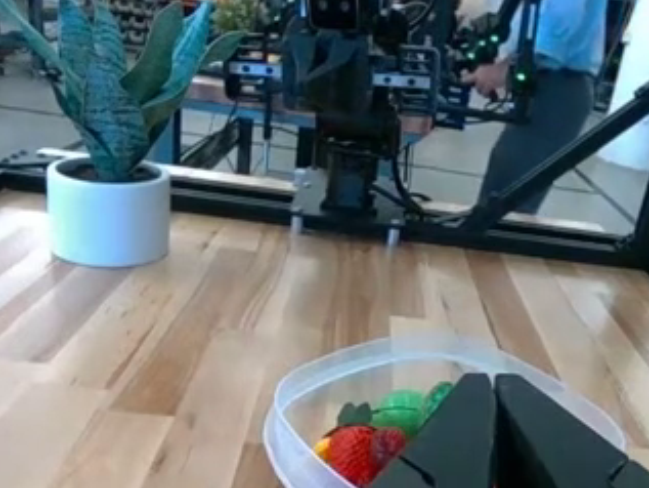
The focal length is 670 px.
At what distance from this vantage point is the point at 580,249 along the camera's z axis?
0.744 m

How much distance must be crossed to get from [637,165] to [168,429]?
625 millimetres

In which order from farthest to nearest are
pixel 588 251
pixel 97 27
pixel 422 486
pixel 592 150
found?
1. pixel 588 251
2. pixel 592 150
3. pixel 97 27
4. pixel 422 486

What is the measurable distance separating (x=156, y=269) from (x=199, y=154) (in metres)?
1.447

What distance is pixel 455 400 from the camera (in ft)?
0.294

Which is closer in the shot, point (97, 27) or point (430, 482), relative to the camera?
point (430, 482)

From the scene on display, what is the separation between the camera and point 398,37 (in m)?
0.609

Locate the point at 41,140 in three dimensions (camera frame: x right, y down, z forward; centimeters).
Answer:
(-138.4, -50.7, 365.6)

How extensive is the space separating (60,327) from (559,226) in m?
0.567

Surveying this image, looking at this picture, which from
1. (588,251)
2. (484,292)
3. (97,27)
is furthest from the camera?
(588,251)

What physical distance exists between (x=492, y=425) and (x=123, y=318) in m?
0.468

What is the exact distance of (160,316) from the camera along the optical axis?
0.525 m

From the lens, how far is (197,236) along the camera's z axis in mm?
689

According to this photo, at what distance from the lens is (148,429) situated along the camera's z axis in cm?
39.2

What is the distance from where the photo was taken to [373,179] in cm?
73.8

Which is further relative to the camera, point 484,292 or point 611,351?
point 484,292

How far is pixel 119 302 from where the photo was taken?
54.1cm

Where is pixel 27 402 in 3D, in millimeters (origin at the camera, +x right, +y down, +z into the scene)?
(-167, 92, 409)

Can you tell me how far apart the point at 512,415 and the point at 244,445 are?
0.322 metres

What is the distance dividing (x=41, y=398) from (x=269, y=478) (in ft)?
0.486

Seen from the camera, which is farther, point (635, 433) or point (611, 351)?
point (611, 351)

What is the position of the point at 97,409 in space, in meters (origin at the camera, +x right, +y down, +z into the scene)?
(-0.130, 0.097, 0.408)

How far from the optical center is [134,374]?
0.445 metres
